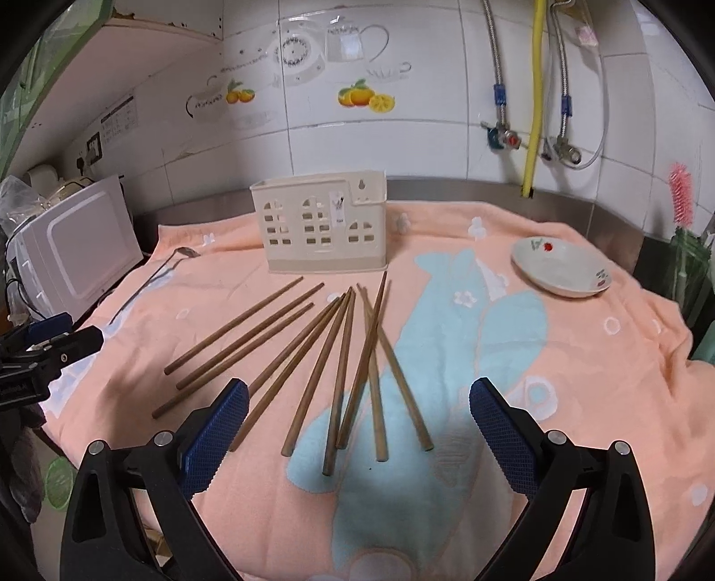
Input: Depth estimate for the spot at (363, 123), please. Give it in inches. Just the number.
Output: 16.3
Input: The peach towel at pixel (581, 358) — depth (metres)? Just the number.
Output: 0.230
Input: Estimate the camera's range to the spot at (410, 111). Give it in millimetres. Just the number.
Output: 392
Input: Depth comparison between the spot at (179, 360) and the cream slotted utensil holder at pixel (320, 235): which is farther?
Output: cream slotted utensil holder at pixel (320, 235)
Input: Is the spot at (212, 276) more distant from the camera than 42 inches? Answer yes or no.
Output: no
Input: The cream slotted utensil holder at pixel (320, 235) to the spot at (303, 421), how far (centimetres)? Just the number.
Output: 26.0
